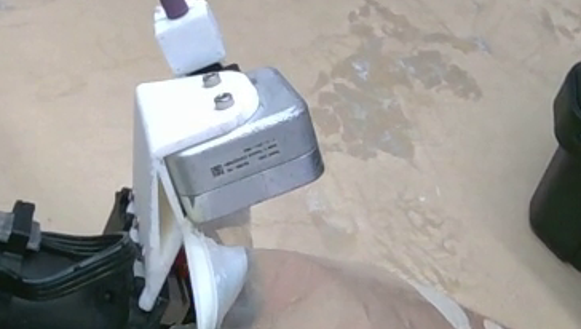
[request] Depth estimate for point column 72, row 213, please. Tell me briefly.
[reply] It's roughly 423 mm from the lens.
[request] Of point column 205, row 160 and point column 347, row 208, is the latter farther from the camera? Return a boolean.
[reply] True
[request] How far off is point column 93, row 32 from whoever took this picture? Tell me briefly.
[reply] The depth is 533 mm.
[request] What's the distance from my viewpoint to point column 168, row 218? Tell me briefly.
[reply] The camera is 193 mm from point column 168, row 218.
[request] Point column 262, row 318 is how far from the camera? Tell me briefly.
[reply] Depth: 195 mm.
